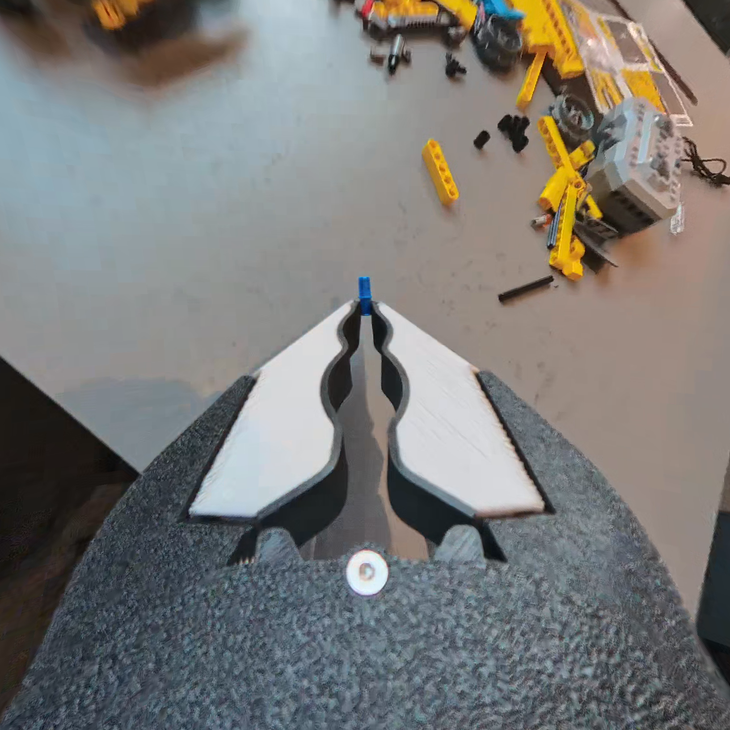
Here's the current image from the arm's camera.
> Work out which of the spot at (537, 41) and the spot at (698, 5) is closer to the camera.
the spot at (537, 41)
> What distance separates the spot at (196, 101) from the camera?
16.3 cm
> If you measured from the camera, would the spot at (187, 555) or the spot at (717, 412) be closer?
the spot at (187, 555)
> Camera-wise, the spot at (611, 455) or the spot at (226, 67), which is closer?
the spot at (226, 67)
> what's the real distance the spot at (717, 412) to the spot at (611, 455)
12.5 cm
